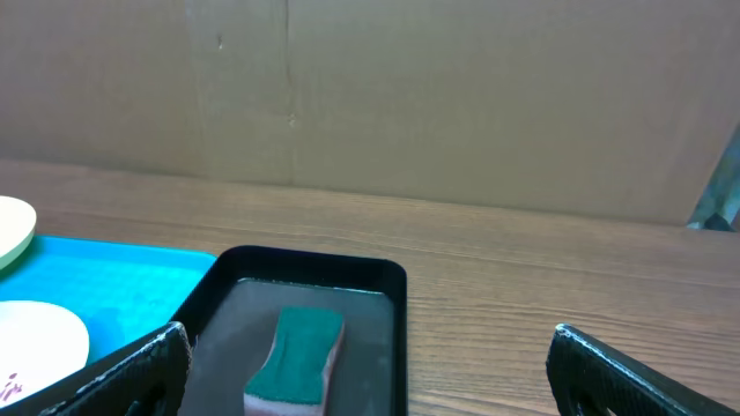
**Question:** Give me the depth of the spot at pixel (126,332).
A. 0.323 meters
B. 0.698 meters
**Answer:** A

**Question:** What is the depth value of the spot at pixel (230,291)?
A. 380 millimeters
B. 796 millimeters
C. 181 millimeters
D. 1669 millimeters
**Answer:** A

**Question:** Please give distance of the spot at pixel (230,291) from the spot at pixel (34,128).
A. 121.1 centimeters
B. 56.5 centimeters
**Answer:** B

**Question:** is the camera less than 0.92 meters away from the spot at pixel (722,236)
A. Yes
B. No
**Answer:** A

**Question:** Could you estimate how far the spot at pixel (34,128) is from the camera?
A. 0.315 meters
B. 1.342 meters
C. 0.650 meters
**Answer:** C

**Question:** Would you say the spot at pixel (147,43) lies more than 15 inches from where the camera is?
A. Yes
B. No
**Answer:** A

